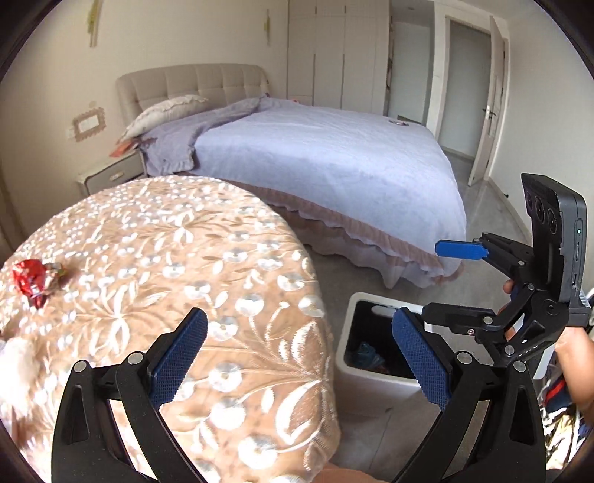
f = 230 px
Prompt: I'd like to know which is nearer the camera: the spot at pixel (206, 151) or the large bed near (334, 167).
Response: large bed near (334, 167)

Prompt: The spot at pixel (489, 239) nearer to the lens than the white trash bin near (366, 386)? Return a boolean.
Response: True

Prompt: how far away is the spot at pixel (233, 327) from the camera in this shot
Answer in centimeters. Leave out the unit.
Response: 16.8

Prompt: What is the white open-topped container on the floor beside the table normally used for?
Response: It is normally used for collecting trash.

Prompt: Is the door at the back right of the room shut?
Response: No, it's open.

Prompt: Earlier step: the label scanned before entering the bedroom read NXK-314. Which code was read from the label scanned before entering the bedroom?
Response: The scanned label read NXK-314.

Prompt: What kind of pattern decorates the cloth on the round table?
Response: It has a floral pattern with leafy stems and pale, shiny round blooms on a tan background.

